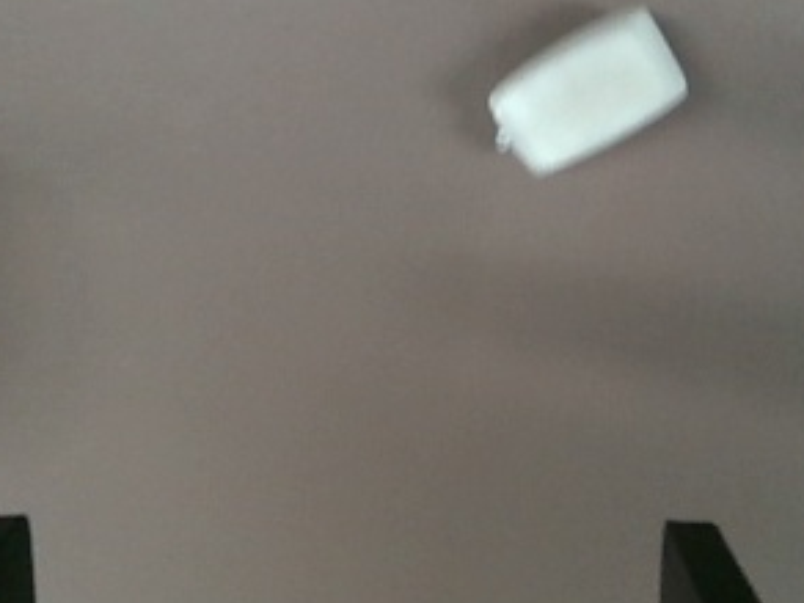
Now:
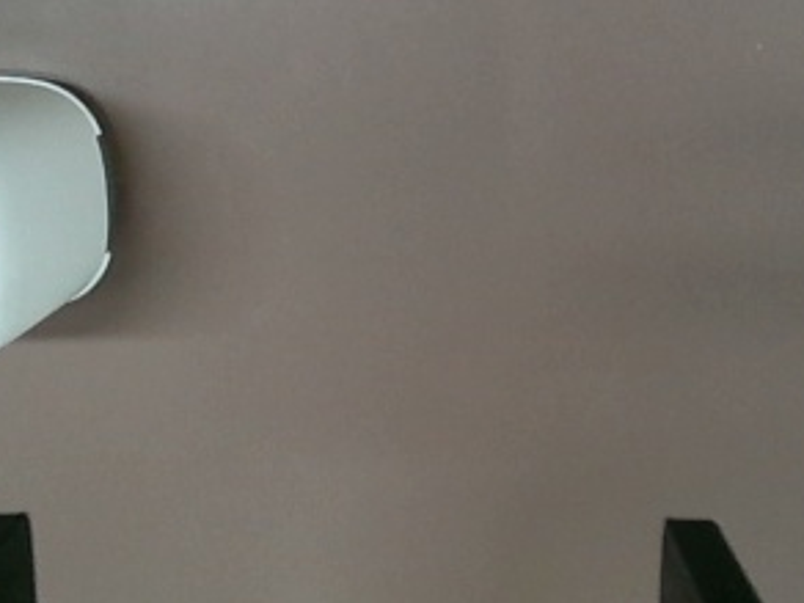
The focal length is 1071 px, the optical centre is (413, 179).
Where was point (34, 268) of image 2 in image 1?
out of view
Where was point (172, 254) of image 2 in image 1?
out of view
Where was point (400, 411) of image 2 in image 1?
out of view
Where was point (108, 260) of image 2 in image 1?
out of view
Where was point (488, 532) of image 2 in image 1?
out of view
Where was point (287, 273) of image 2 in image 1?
[124, 405]
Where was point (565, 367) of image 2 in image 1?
out of view
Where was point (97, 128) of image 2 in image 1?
out of view
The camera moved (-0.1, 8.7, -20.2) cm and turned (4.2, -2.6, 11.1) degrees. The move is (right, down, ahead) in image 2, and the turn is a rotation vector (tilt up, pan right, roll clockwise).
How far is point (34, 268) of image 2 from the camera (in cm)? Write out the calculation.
Same point in image 1: out of view, so can't triangulate
Depth ≈ 52.9 cm
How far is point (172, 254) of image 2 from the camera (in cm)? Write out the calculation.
Same point in image 1: out of view, so can't triangulate
Depth ≈ 63.6 cm
